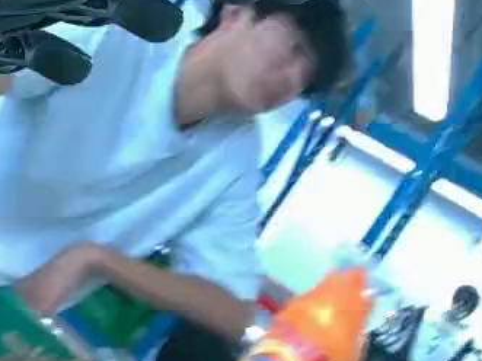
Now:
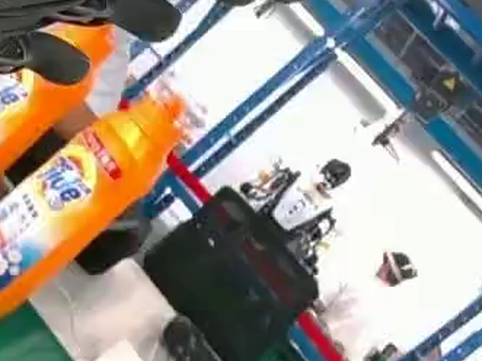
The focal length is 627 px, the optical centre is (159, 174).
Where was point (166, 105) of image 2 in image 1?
[349, 279]
